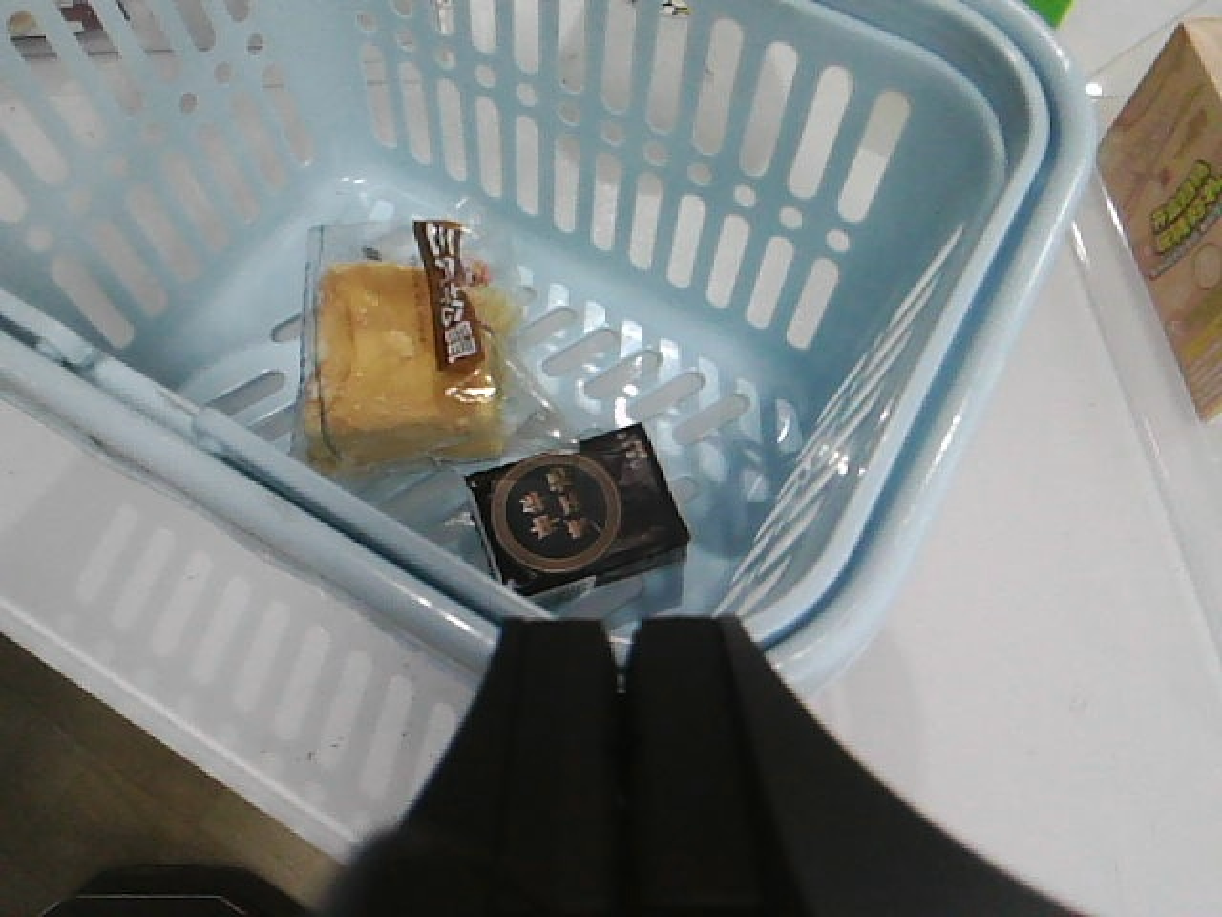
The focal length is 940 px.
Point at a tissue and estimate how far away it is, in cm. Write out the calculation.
Position in the image: (577, 512)
Endpoints: (485, 545), (669, 489)
Span in pixels = sqrt((669 - 485)^2 + (545 - 489)^2) = 192 px
Actual span: about 7.3 cm
Depth = focal length * actual span / span in pixels = 940 * 7.3 / 192 = 35.7 cm
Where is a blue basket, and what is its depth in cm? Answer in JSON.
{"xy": [955, 461], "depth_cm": 19.9}
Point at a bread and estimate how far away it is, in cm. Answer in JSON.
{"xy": [398, 365], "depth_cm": 35.7}
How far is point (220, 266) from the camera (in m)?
0.41
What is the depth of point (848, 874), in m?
0.07
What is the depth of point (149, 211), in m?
0.36
